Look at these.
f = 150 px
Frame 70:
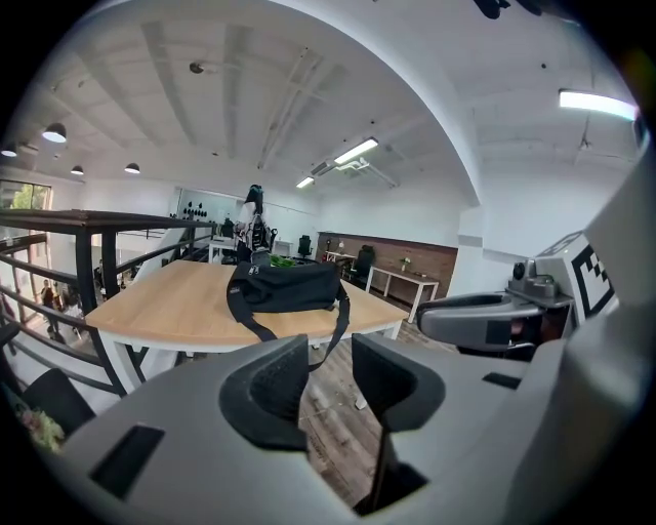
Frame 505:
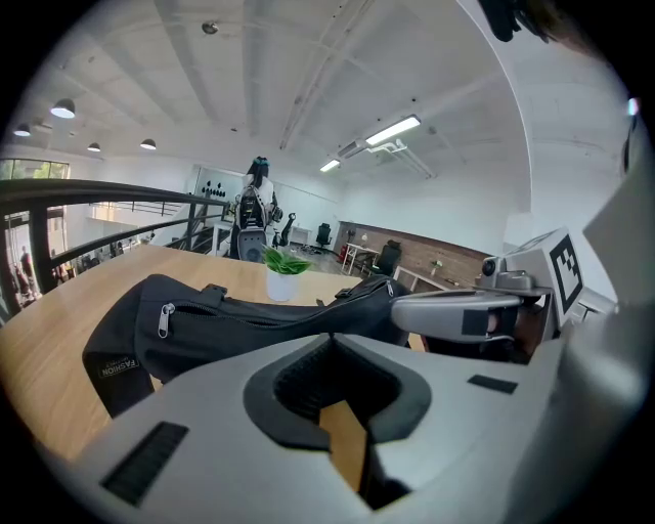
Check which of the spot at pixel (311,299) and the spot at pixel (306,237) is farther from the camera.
spot at pixel (306,237)
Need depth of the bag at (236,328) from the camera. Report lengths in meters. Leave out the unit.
0.13
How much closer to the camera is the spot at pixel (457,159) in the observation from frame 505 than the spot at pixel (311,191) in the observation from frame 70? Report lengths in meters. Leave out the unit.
4.17
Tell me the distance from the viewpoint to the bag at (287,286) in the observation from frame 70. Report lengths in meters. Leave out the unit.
0.56
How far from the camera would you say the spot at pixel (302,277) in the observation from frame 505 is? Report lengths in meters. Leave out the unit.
0.70
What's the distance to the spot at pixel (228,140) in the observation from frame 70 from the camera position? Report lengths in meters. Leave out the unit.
3.46
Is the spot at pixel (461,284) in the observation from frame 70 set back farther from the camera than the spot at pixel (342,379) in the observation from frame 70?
yes
